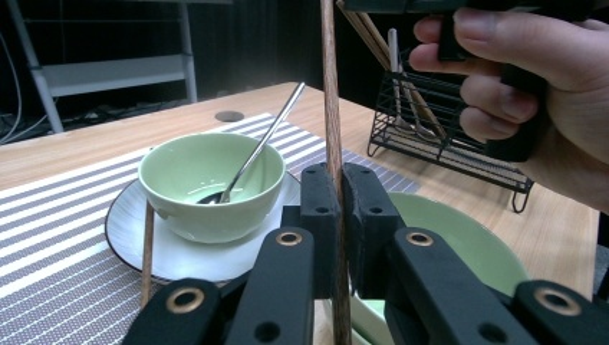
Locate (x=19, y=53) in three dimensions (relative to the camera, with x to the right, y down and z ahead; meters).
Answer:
(-1.372, -0.572, 1.489)

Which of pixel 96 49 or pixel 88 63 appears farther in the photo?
pixel 96 49

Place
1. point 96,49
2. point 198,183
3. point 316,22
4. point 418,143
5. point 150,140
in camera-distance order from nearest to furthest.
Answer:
point 198,183, point 150,140, point 418,143, point 316,22, point 96,49

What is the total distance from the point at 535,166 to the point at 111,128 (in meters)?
0.508

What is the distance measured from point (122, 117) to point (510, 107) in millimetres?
2158

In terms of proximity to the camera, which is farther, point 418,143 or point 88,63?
point 88,63

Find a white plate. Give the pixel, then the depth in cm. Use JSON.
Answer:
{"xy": [180, 250], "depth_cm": 27.0}

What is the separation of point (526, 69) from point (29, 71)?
2075 millimetres

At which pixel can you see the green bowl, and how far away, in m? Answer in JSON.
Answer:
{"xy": [207, 180], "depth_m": 0.321}

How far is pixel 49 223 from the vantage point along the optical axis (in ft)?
0.951

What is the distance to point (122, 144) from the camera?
424 mm

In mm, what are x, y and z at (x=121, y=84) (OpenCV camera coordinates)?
(-997, -483, 1681)

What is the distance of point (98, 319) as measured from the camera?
0.718ft

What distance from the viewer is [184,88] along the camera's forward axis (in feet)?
7.244

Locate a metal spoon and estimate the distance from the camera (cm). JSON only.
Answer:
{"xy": [260, 145], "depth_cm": 30.7}

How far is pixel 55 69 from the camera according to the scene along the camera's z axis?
145.9 centimetres

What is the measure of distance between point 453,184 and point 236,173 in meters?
0.287

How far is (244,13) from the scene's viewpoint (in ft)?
7.263

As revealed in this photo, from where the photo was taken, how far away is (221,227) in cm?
24.3

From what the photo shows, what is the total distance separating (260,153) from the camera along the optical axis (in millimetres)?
312

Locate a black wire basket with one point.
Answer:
[445,137]

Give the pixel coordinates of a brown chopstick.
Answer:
[331,108]
